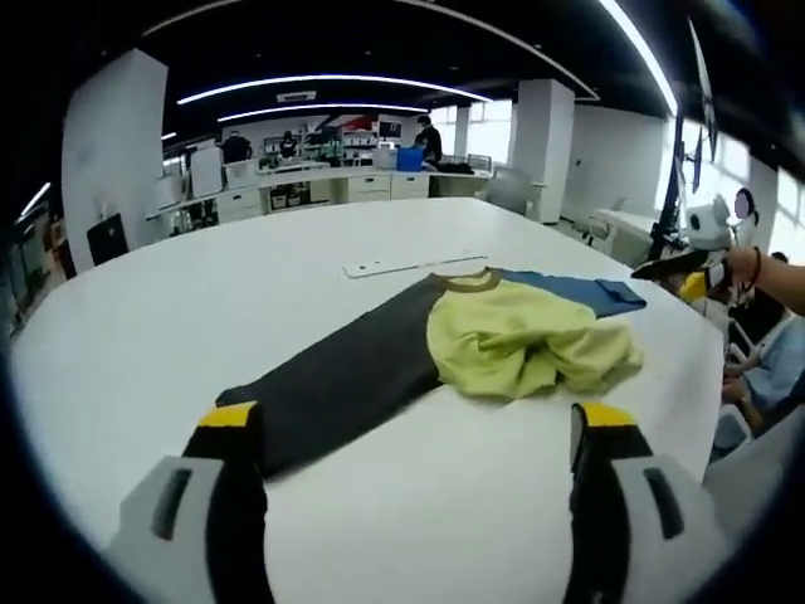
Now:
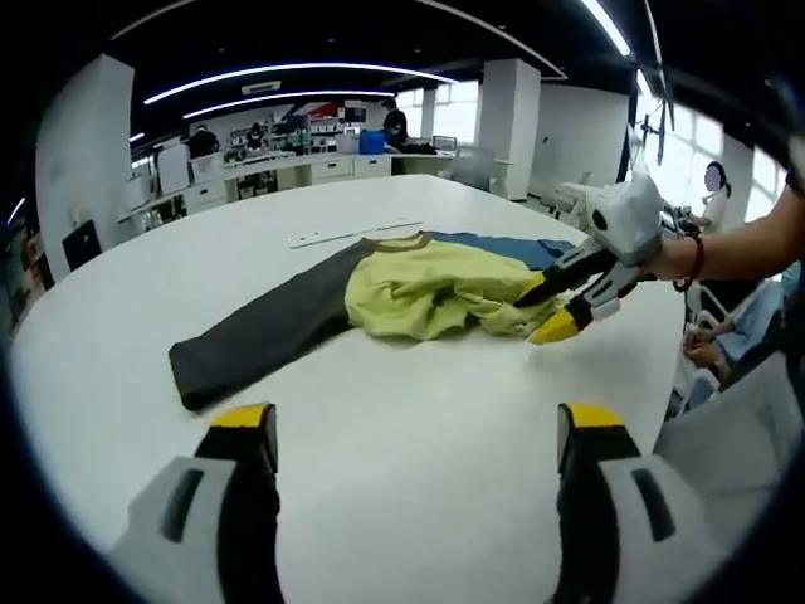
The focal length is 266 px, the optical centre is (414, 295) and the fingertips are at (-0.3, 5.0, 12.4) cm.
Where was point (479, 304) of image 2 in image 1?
[569, 363]
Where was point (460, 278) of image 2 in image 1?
[553, 333]
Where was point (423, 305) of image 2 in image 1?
[517, 362]
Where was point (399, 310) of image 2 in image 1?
[487, 364]
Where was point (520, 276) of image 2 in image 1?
[596, 326]
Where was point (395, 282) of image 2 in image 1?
[482, 333]
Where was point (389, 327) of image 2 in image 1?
[482, 386]
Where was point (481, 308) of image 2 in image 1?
[571, 368]
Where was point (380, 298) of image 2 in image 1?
[467, 351]
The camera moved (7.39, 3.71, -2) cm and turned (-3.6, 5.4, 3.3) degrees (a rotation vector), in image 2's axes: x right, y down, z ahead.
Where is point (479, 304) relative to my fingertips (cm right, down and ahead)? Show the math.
In image 1: (569, 363)
Lens distortion: too large to triangulate
Depth by eye ≈ 28.2 cm
Right of the camera ≈ 7.1 cm
Down from the camera ≈ 1.0 cm
From the fingertips = (right, down, depth) − fingertips = (7.1, 1.0, 28.2) − (-0.3, 5.0, 12.4) = (7.4, -4.0, 15.8) cm
Would closing now pinch that exact spot? no
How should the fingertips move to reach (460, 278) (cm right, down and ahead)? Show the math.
In image 1: (553, 333)
Lens distortion: too large to triangulate
Depth by eye ≈ 28.7 cm
Right of the camera ≈ 5.1 cm
Down from the camera ≈ -1.9 cm
From the fingertips = (right, down, depth) − fingertips = (5.1, -1.9, 28.7) − (-0.3, 5.0, 12.4) = (5.4, -6.9, 16.3) cm
Would closing now pinch that exact spot? no
